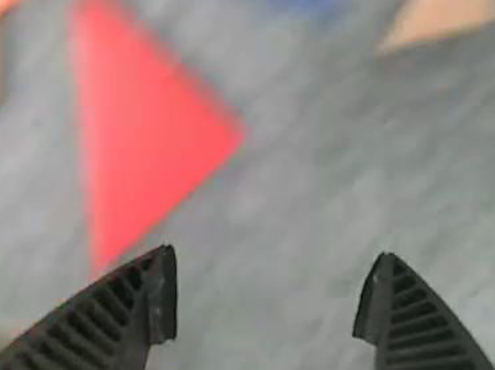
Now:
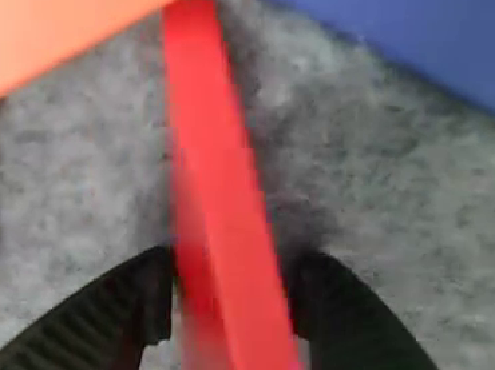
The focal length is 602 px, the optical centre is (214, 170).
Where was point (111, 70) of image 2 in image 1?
out of view
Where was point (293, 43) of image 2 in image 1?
out of view
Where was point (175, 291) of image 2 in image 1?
hidden
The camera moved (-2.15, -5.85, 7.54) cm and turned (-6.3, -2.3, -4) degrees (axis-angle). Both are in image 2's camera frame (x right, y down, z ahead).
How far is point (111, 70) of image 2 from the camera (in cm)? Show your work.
Match in image 1: out of view, so can't triangulate
Depth ≈ 10.5 cm
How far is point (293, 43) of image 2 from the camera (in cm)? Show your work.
Match in image 1: out of view, so can't triangulate
Depth ≈ 10.2 cm
